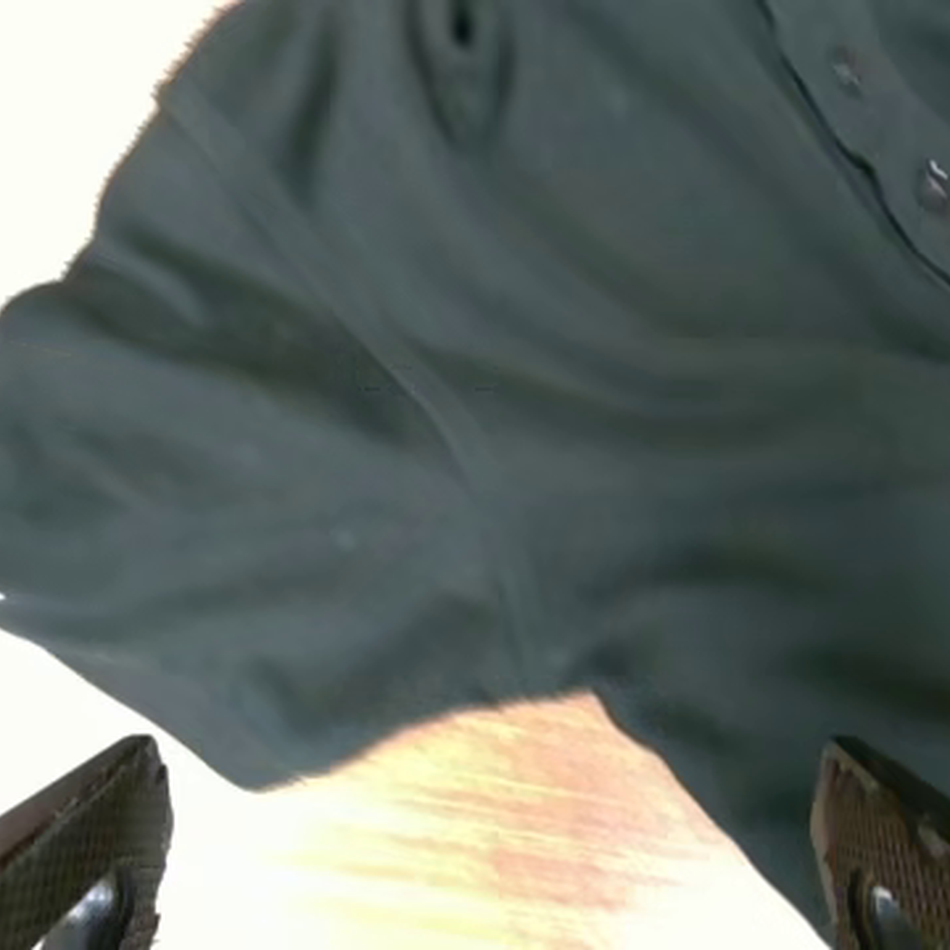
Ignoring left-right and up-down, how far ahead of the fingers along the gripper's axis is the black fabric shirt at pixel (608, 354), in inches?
The black fabric shirt at pixel (608, 354) is 5.7 in ahead.
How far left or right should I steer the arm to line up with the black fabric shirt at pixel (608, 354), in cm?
Just about 2.8 cm right.
